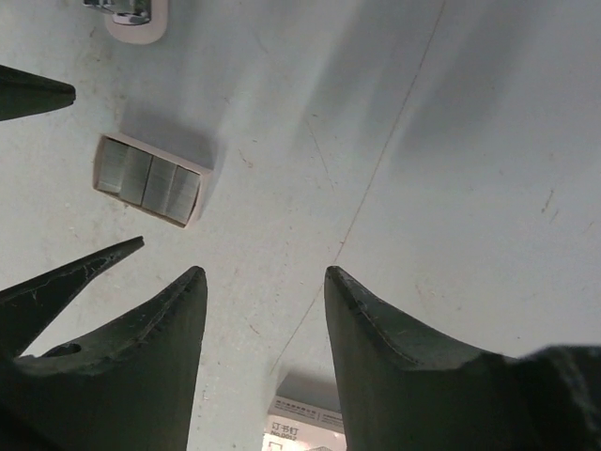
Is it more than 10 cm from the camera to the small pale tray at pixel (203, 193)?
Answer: Yes
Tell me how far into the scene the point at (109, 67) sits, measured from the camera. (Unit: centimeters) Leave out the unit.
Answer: 19.1
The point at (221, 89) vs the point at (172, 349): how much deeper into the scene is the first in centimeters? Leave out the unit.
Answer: 8.8
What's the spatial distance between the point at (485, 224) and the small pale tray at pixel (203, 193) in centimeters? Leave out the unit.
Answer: 12.6
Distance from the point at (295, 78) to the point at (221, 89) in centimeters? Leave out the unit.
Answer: 3.5
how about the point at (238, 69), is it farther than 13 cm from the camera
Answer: Yes
